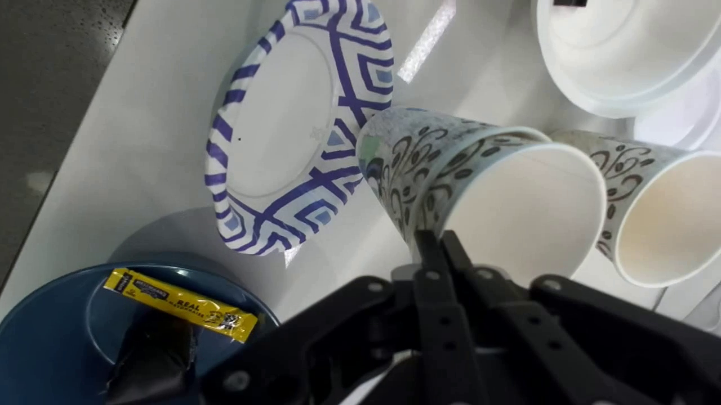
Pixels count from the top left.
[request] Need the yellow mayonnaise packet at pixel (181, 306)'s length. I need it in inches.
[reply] 4
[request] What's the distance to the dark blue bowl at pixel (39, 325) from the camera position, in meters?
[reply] 0.26
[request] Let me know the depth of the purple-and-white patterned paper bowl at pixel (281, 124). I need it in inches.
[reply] 11
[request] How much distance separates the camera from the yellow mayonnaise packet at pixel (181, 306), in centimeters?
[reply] 31
